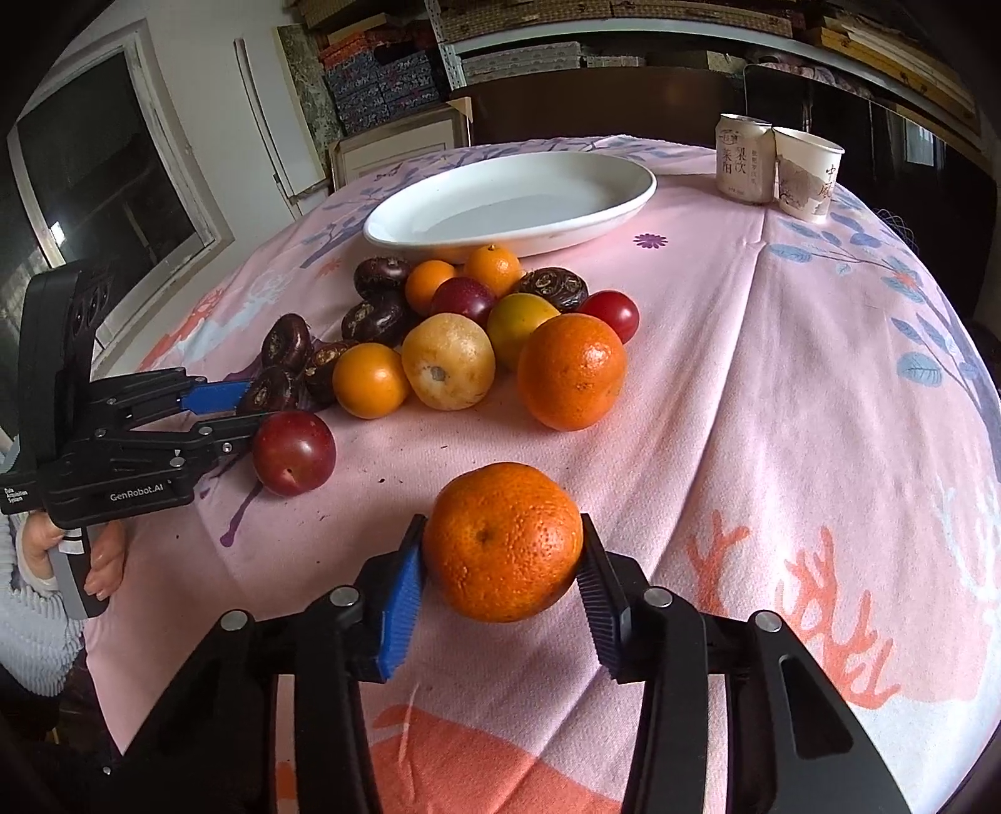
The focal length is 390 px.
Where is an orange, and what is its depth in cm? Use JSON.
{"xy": [502, 543], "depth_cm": 9.2}
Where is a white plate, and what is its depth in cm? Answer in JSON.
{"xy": [530, 201], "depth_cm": 32.4}
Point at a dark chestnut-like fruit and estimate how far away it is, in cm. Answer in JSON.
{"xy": [554, 283], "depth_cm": 19.5}
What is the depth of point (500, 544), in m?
0.092
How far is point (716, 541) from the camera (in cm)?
11.3
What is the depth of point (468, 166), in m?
0.372
